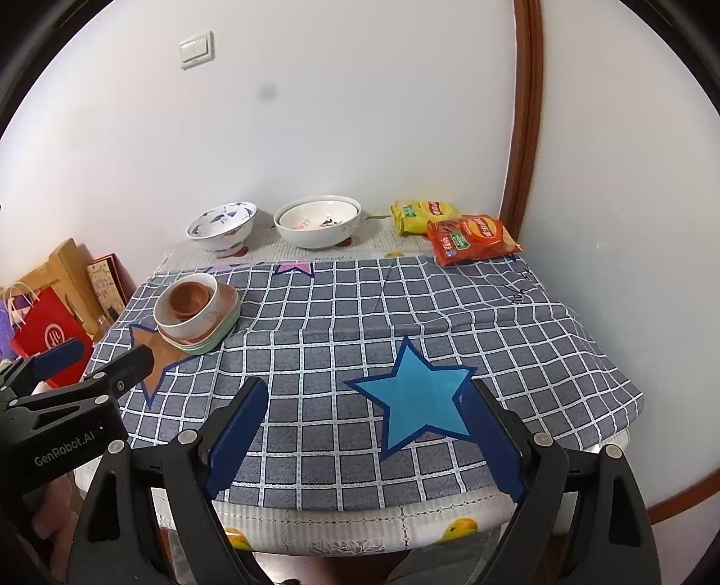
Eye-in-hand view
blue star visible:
Y
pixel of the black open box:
black open box not found
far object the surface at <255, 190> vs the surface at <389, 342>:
the surface at <255, 190>
